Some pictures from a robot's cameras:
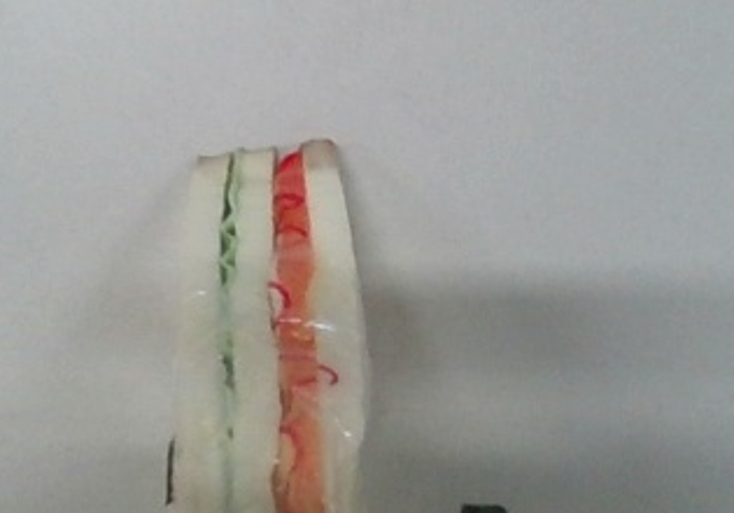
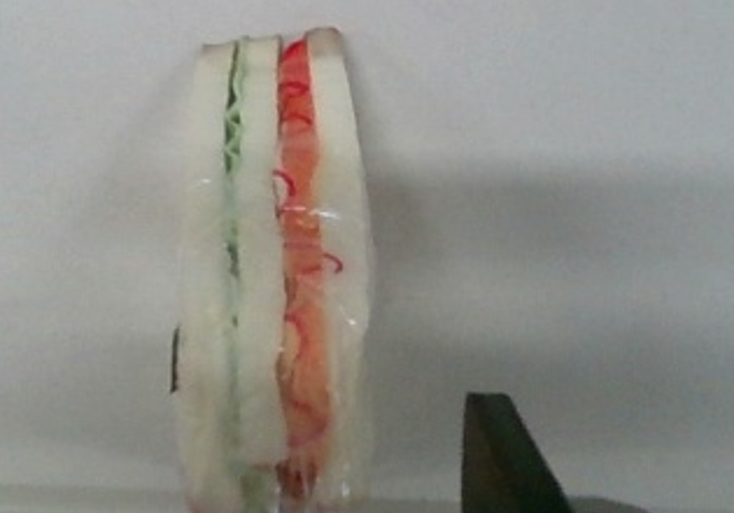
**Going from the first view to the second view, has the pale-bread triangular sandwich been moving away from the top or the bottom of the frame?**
the bottom

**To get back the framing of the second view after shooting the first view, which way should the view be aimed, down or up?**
down

